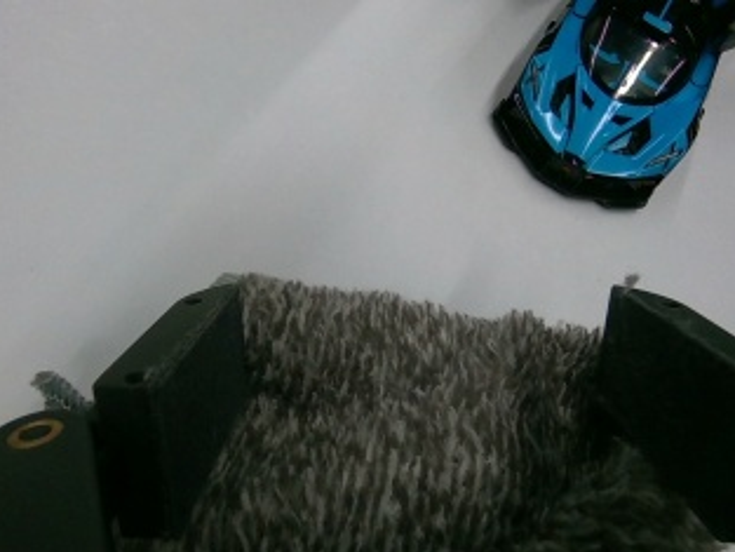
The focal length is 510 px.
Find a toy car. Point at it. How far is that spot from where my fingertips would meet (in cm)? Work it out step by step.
Where the fingertips would meet: pixel (422, 315), depth ≈ 11.4 cm
Toy car: pixel (597, 116), depth ≈ 18.4 cm
Forward = object depth - fingertip depth = 18.4 - 11.4 = 7.0 cm
Right of the fingertips ≈ 7.0 cm
Down from the fingertips ≈ -6.8 cm
Straight-line distance = sqrt(forward^2 + right^2 + down^2) = sqrt(7.0^2 + 7.0^2 + (-6.8)^2) = 12.0 cm
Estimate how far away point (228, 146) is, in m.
0.18
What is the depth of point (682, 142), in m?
0.19
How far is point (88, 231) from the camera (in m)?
0.16
